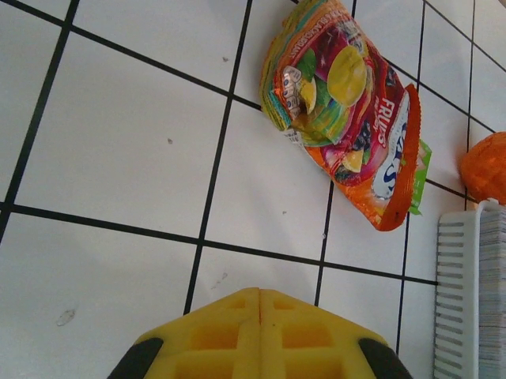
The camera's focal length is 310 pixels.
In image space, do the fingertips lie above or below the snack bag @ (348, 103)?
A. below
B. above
A. below

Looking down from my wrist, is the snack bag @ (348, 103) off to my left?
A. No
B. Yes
A. No

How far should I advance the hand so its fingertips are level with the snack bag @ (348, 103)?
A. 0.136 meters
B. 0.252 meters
A. 0.136 meters

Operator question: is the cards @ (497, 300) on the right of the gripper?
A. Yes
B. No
A. Yes

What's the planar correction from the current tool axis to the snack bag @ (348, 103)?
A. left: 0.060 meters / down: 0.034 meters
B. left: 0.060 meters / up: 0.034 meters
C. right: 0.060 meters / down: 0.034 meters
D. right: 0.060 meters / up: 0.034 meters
D. right: 0.060 meters / up: 0.034 meters

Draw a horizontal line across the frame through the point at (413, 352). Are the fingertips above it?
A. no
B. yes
B. yes

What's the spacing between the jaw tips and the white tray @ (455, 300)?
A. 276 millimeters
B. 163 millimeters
A. 276 millimeters

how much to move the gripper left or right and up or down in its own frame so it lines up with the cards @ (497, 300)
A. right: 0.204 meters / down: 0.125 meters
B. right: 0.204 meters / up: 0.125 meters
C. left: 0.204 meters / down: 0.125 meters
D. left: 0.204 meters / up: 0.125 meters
A. right: 0.204 meters / down: 0.125 meters

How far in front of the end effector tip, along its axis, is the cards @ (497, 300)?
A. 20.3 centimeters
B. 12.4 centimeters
B. 12.4 centimeters

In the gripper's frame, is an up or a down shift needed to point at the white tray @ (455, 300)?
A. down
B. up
A. down

